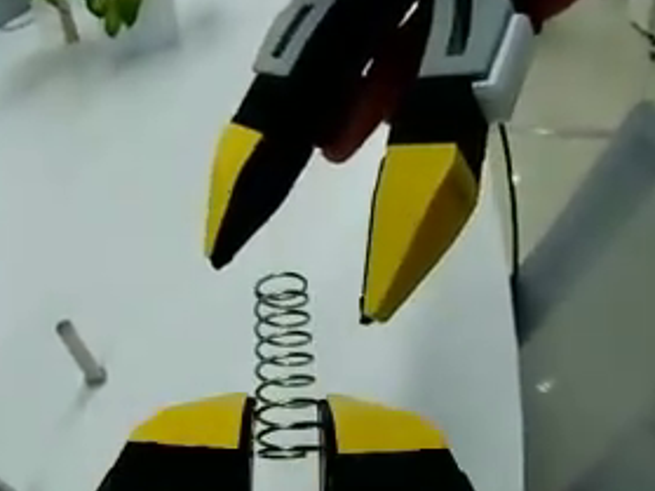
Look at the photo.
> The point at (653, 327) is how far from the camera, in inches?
Approximately 9.7 in.
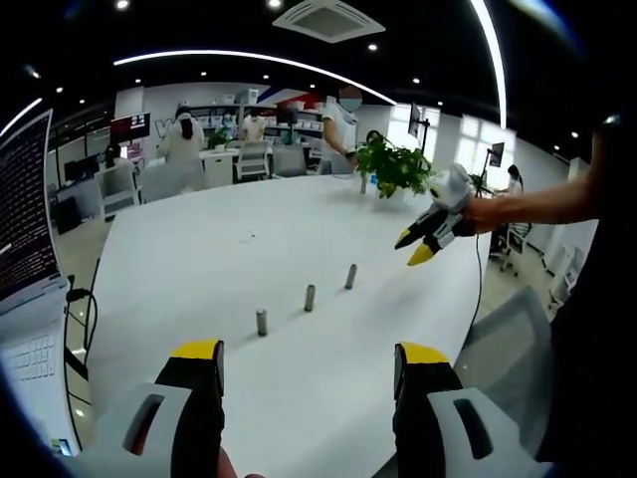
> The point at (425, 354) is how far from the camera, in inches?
Approximately 3.4 in.
